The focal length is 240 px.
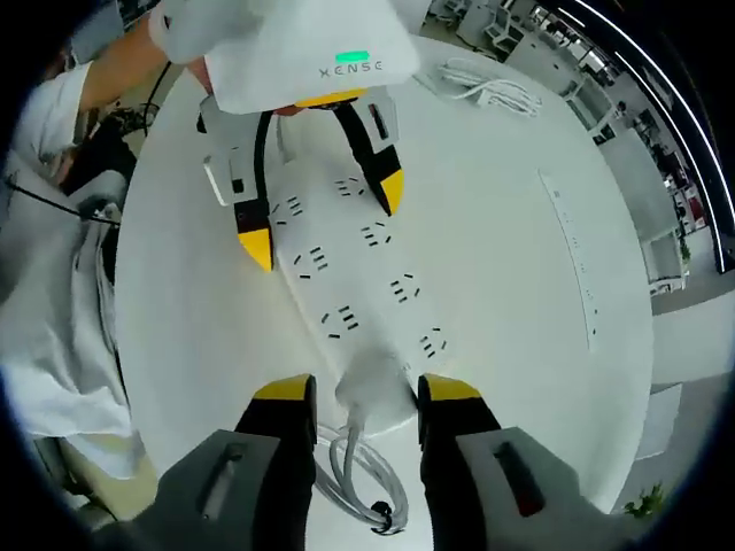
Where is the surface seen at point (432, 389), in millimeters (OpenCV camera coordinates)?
(28, 50, 93)

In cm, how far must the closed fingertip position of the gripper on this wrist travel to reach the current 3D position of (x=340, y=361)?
4.3

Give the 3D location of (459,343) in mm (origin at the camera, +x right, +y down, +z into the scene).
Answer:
(82, 62, 198)

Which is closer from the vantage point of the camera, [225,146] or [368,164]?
[225,146]

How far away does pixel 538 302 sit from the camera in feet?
0.745

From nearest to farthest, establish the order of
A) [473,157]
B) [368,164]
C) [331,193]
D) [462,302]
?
[368,164] < [331,193] < [462,302] < [473,157]

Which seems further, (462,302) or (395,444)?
(462,302)

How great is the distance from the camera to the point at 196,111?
0.206 m

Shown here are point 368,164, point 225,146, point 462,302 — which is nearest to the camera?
point 225,146

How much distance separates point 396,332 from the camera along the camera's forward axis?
16.6 centimetres

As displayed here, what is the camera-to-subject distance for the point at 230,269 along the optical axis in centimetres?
17.7

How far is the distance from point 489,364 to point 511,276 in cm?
9.6

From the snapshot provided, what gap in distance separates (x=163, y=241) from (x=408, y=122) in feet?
0.983

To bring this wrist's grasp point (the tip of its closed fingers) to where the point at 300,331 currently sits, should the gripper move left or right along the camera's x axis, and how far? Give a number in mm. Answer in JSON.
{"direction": "left", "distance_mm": 62}

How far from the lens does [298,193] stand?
17.8 cm

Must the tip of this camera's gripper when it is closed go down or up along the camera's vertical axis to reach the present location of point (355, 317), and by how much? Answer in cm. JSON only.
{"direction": "up", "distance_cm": 2.6}

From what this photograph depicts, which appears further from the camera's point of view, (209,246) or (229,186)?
(209,246)

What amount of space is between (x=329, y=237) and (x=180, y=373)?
173 millimetres

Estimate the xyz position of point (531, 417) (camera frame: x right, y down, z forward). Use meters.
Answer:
(0.188, 0.164, 0.194)

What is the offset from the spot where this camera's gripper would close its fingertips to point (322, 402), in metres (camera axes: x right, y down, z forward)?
(-0.046, 0.044, 0.039)

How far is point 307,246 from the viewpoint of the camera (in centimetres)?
17.0

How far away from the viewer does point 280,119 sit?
21.8cm

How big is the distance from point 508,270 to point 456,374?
12.2 centimetres

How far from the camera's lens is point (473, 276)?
0.217 meters

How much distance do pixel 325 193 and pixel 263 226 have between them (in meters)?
0.062

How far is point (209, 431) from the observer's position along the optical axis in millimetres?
140

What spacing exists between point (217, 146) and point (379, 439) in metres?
0.233
